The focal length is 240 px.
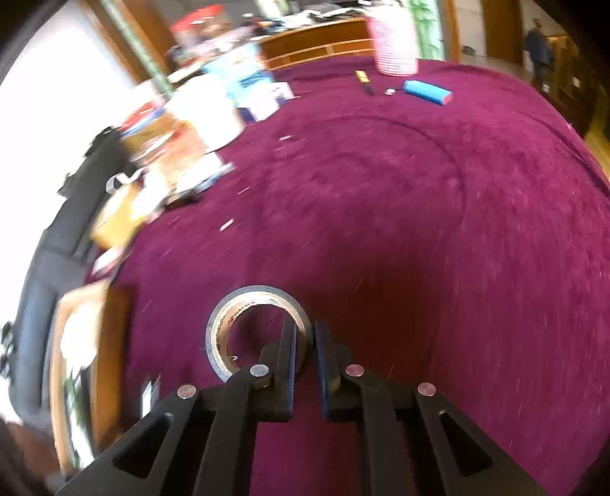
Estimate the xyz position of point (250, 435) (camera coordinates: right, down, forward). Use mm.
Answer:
(-15, 51, 55)

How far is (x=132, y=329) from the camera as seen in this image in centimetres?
21.0

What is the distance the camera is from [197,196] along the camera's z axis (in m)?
0.27

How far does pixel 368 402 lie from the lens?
61mm

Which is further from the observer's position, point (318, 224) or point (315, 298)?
point (318, 224)

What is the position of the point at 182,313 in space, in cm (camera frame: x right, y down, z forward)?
(-11.2, 4.7, 19.7)

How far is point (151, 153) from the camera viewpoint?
9.53 inches

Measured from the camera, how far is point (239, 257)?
205 millimetres

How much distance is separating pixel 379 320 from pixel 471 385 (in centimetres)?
7.9

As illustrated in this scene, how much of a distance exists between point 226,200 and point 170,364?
0.605 ft

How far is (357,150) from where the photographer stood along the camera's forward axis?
0.23 meters

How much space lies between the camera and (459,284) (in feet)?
0.45

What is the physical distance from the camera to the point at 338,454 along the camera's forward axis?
10.9 cm

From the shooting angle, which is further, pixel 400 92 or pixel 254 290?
pixel 400 92

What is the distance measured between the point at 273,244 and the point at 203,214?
0.11 meters

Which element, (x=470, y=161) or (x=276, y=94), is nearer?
(x=470, y=161)

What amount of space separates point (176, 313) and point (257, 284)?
9.2 cm

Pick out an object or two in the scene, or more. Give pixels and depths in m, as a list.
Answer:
- small screwdriver (364, 82): 0.304 m
- black tape roll (236, 305): 0.131 m
- blue cylinder (427, 92): 0.235 m
